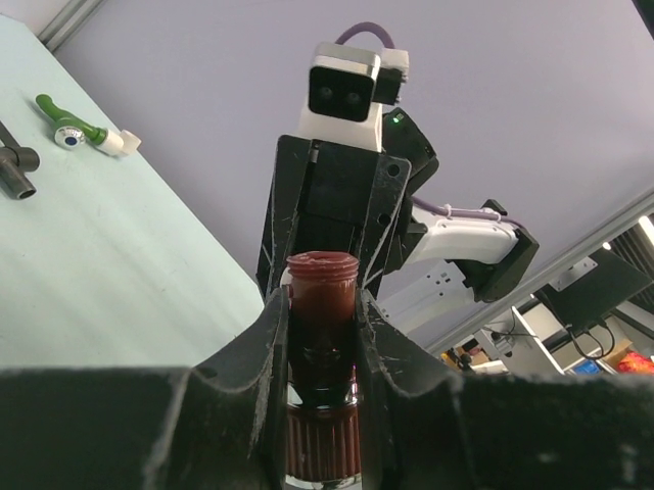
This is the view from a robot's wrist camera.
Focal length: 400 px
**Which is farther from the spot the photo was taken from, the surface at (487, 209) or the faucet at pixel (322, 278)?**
surface at (487, 209)

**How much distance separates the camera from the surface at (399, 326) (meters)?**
0.592

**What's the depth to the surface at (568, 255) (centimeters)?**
87.0

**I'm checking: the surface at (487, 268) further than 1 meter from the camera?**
No

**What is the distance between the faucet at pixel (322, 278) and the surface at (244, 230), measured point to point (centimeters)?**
79.1

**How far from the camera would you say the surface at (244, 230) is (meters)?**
0.882

